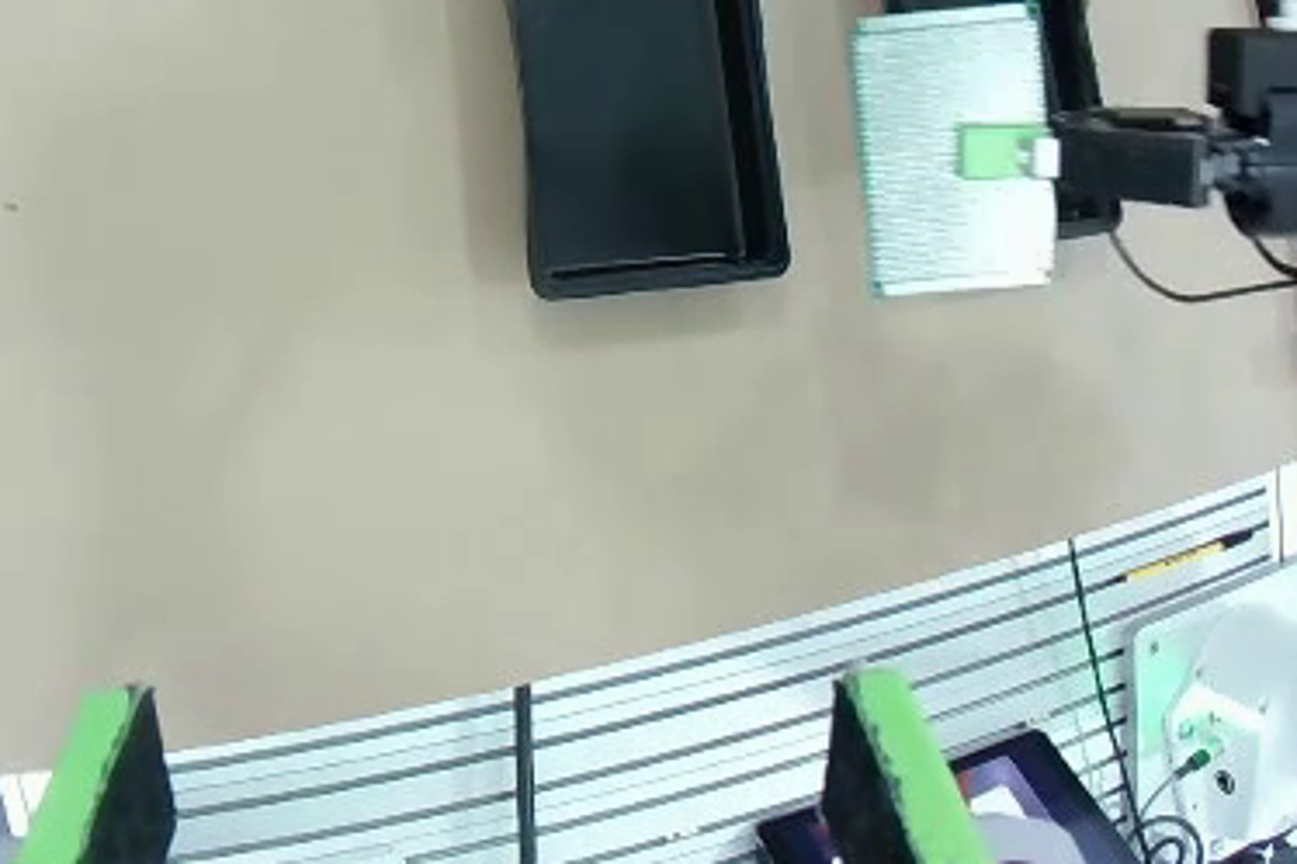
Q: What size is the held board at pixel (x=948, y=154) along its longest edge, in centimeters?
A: About 11.8 centimeters.
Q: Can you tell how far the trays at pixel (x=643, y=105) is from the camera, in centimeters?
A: Approximately 64.6 centimeters.
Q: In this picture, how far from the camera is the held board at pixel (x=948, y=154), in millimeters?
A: Close to 506 millimeters.
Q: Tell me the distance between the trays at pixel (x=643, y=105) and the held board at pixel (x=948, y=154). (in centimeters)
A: Approximately 18.6 centimeters.
